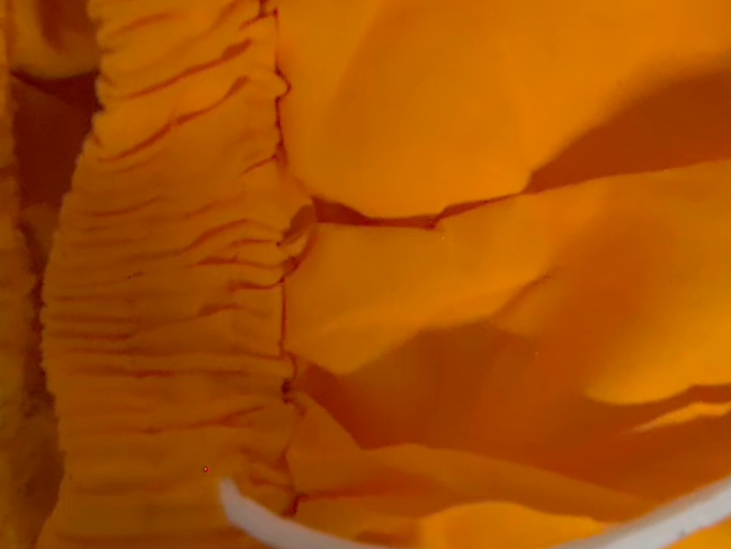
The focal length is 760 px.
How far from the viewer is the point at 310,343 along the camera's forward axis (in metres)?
0.138

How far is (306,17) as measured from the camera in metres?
0.133

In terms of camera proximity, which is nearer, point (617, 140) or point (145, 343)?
point (145, 343)

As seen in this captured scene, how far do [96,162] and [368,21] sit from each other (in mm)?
54

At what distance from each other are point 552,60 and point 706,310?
0.165 ft

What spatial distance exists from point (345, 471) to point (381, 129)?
5.7 cm

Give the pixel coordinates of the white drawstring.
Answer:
(659, 522)

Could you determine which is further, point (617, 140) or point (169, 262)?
point (617, 140)

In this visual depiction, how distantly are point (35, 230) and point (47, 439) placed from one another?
0.034 meters

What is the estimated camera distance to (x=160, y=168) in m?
0.120

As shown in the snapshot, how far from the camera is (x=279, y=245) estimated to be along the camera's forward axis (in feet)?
0.424

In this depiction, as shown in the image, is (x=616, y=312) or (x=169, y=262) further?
(x=616, y=312)

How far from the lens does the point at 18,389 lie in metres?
0.118

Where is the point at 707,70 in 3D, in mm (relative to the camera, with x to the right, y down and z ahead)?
(63, -37, 164)

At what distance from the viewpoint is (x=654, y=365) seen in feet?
0.496

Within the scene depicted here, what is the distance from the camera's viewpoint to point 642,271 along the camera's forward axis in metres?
0.151

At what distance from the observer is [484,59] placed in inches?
5.61

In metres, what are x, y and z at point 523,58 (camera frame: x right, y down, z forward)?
(0.026, -0.036, 0.146)
